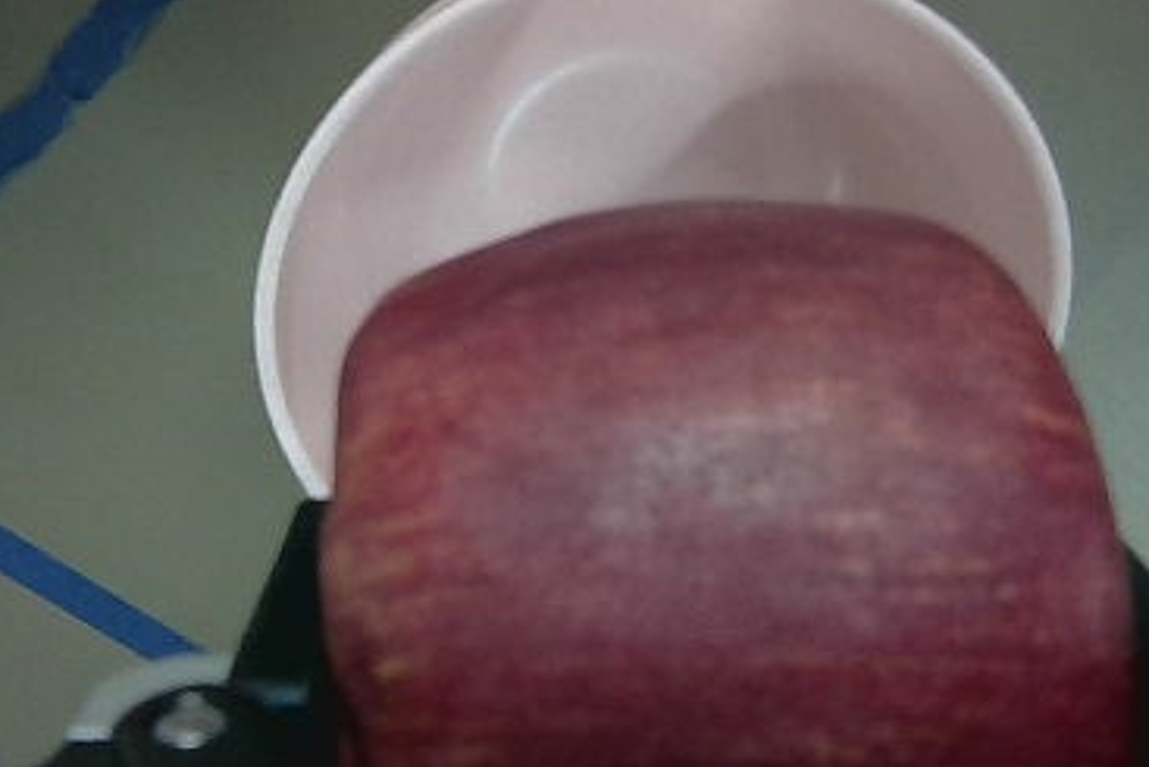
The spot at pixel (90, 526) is 0 mm above the tabletop.
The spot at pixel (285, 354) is 55 mm above the tabletop.
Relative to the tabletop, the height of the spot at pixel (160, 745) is 159 mm.
